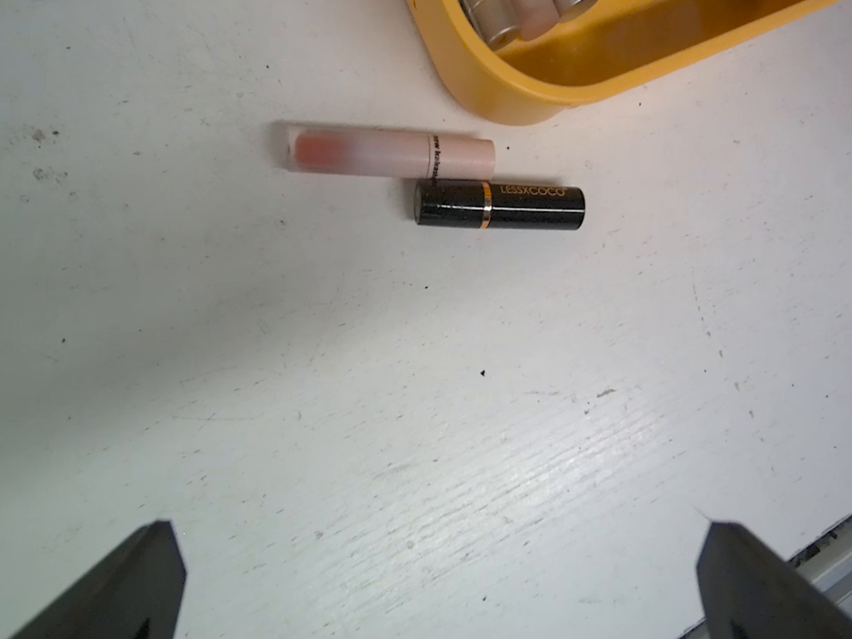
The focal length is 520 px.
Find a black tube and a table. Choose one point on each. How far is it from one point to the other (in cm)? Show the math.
Black tube: pixel (498, 207), depth ~ 23.2 cm
Table: pixel (47, 323), depth ~ 20.1 cm
Difference in the image plane ~ 18.2 cm
Depth difference = 23.2 - 20.1 = 3.1 cm
Distance = sqrt(difference in the image plane**2 + depth difference**2) = sqrt(18.2**2 + 3.1**2) = 18.5 cm
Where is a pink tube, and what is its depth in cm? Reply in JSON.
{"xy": [387, 153], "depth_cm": 22.5}
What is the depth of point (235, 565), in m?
0.21
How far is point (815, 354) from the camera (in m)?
0.29
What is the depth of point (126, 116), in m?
0.21
